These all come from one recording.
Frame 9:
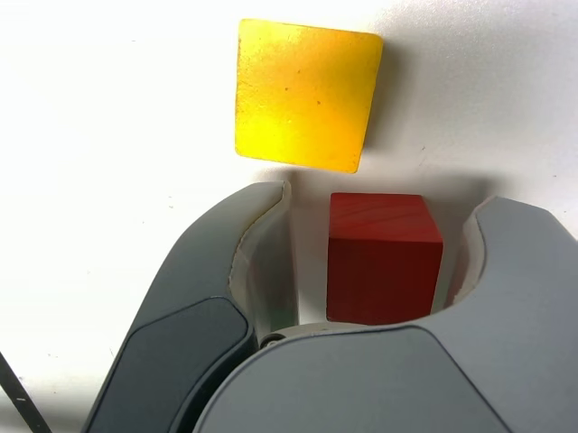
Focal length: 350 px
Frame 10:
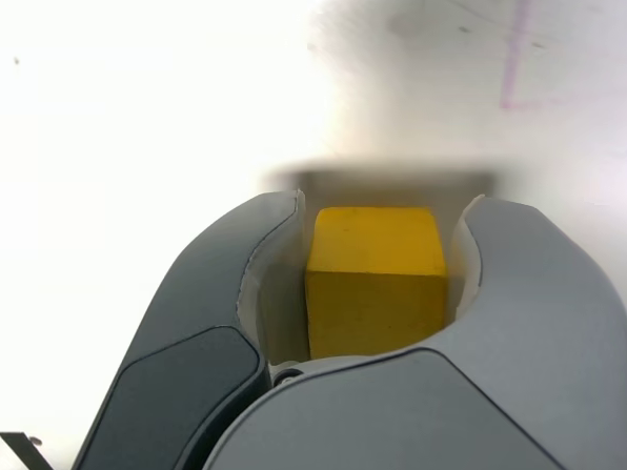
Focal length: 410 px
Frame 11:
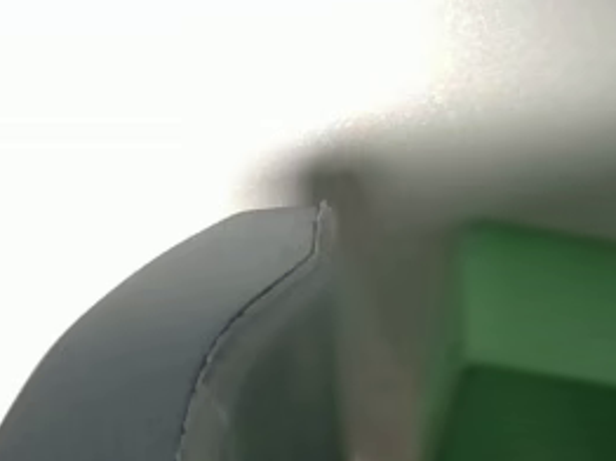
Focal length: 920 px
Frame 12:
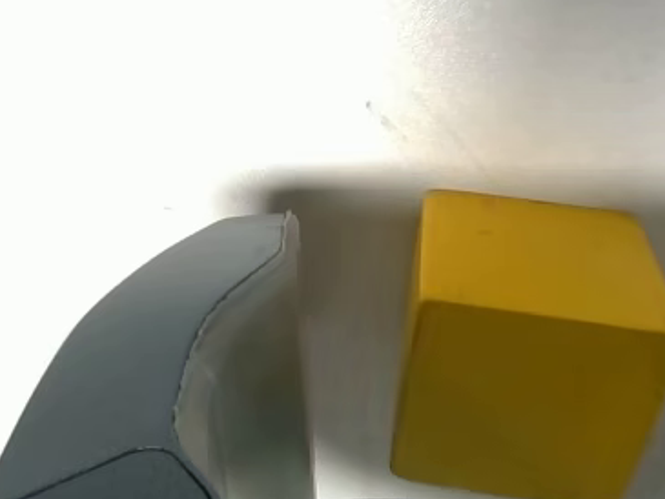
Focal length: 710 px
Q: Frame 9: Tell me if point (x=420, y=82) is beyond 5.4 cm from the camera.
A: yes
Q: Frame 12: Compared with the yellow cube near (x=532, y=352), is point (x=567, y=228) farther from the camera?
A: yes
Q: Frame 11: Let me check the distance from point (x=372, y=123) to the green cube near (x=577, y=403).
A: around 5.6 cm
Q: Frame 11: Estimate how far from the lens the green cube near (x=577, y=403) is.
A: around 11.4 cm
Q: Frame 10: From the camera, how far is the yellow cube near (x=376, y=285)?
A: around 11.6 cm
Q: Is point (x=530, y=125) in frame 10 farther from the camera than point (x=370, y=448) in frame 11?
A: no
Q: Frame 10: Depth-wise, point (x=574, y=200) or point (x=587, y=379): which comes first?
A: point (x=587, y=379)
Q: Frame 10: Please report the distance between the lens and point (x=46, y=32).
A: around 13.9 cm
